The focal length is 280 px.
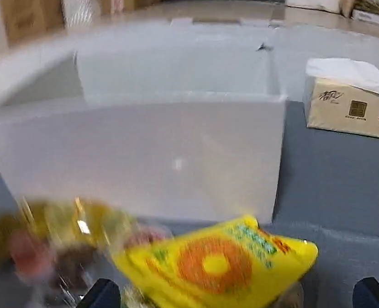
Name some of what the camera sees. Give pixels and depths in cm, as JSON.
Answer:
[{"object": "blue-grey table", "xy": [353, 182], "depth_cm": 27.1}]

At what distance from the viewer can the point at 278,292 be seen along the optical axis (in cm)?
14.5

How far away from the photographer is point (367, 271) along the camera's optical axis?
0.182m

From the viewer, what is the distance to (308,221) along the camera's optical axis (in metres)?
0.234

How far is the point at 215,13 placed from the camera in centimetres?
54.5

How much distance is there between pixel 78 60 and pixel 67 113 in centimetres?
23.0

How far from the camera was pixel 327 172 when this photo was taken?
28.8 centimetres

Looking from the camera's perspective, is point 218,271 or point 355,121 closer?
point 218,271

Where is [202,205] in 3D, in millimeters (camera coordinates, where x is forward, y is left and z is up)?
(241, -11, -44)

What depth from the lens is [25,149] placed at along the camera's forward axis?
0.245 metres

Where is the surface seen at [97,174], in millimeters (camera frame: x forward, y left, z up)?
(244, 83, -17)

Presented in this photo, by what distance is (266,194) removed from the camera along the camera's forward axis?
0.721 feet

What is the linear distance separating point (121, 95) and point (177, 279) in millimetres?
329

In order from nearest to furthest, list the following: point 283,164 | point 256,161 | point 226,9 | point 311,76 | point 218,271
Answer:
point 218,271
point 256,161
point 283,164
point 311,76
point 226,9

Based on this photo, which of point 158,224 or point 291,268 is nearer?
point 291,268

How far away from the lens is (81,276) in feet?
0.648

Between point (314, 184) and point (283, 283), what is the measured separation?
153mm

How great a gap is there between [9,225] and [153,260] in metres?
0.165
